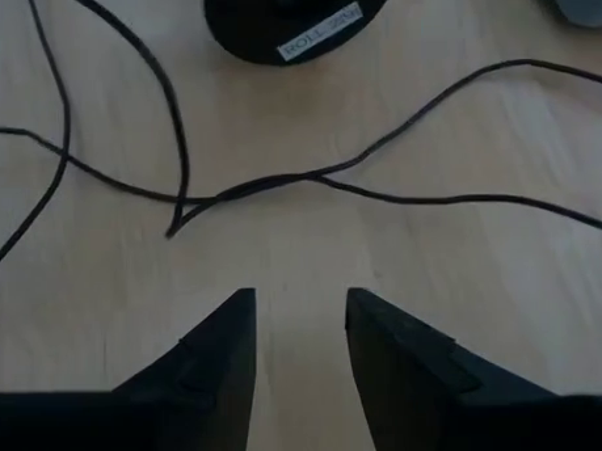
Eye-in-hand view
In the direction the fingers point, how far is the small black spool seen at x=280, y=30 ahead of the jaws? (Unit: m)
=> 0.071 m.
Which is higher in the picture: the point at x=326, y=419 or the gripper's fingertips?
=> The gripper's fingertips.
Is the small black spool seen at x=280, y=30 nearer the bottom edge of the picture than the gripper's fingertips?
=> No.
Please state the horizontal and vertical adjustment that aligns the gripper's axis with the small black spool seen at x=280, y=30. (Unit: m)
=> 0.004 m left, 0.070 m up.
